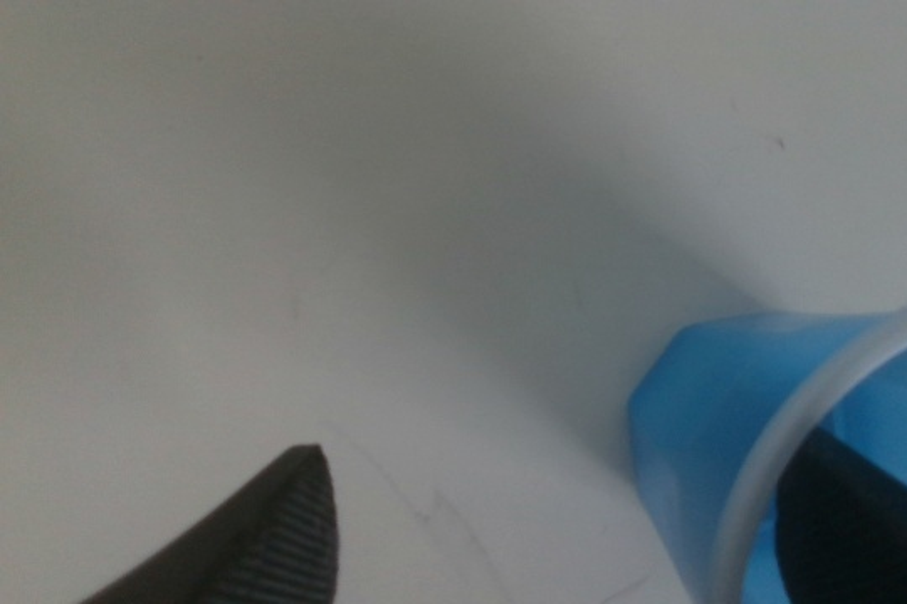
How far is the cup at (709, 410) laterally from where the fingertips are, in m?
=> Right by 0.029 m.
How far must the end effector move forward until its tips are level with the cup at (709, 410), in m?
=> About 0.028 m.
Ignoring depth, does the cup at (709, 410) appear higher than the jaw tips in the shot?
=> Yes.
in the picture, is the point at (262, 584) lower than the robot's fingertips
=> Yes.
